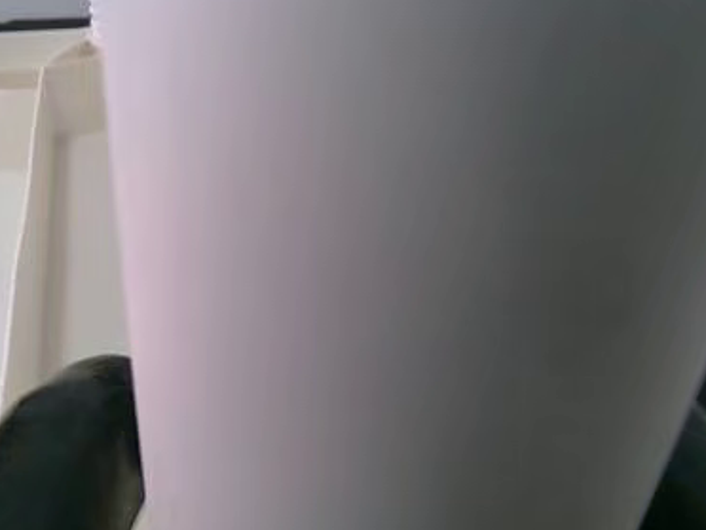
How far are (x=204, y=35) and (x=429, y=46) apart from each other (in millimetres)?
13

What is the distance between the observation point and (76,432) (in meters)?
0.066

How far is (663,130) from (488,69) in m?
0.011

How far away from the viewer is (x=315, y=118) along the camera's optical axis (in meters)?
0.046

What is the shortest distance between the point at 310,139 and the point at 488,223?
0.040 ft

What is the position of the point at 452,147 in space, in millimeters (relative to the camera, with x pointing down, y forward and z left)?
(-7, 46, -6)

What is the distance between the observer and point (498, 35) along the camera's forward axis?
0.142 feet

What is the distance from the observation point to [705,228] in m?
0.052

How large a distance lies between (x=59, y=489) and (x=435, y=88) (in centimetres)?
4.3

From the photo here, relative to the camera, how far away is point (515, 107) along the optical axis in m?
0.045

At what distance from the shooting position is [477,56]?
44 millimetres

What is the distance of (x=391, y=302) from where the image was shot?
5.1 cm

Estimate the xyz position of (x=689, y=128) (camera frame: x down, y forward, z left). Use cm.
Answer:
(-0.8, 4.8, -1.9)

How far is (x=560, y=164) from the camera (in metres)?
0.047

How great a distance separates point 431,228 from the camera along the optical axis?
0.049 meters

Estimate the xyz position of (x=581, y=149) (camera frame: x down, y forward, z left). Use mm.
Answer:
(-7, 47, -13)
